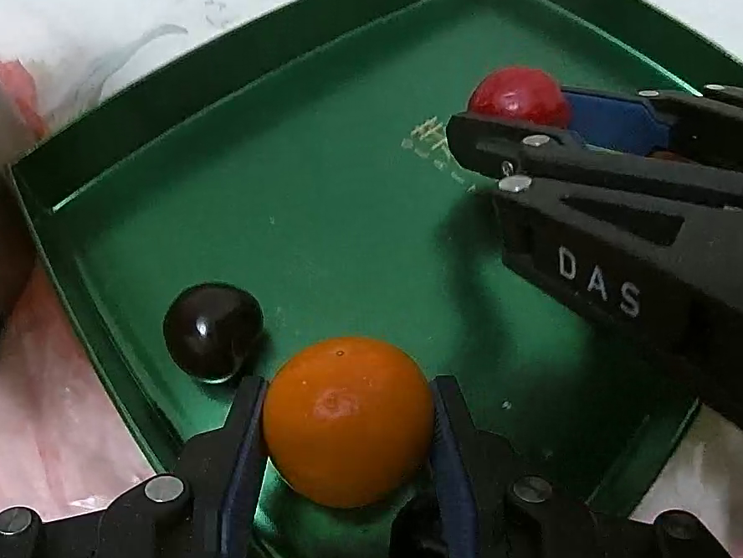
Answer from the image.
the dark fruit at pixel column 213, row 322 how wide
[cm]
2.7
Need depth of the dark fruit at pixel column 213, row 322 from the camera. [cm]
13.7
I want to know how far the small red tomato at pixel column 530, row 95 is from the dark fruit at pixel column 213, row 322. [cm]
11.6
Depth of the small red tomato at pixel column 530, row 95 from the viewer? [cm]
14.8
